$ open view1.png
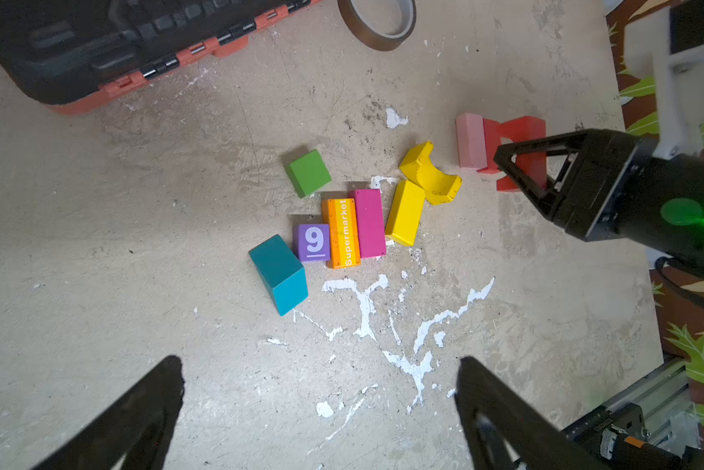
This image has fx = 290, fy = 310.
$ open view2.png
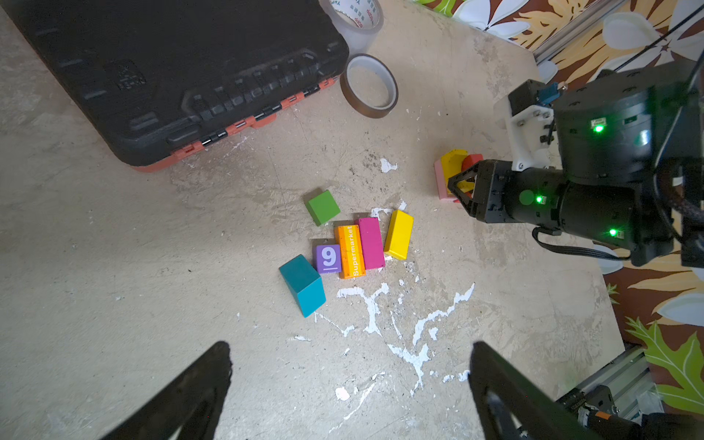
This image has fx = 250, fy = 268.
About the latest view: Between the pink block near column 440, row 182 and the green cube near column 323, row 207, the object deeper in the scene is the pink block.
